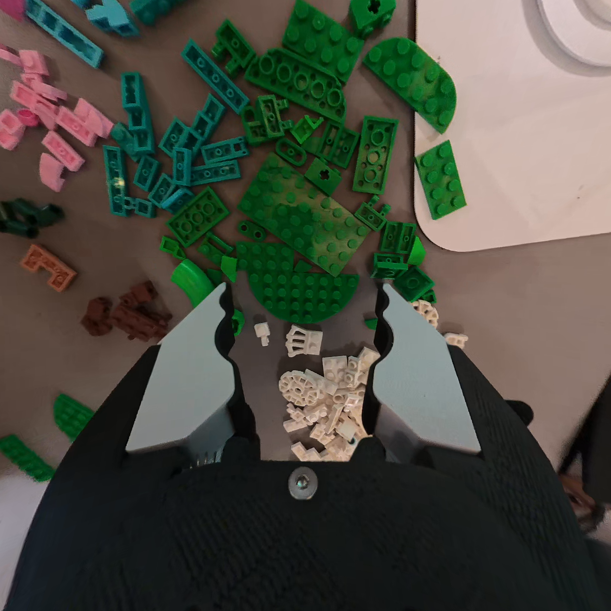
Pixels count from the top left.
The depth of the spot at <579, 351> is 6.5in.
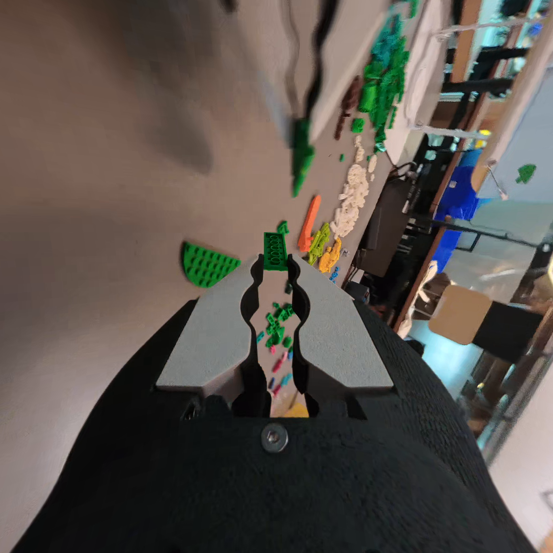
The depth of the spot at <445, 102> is 88.4in.
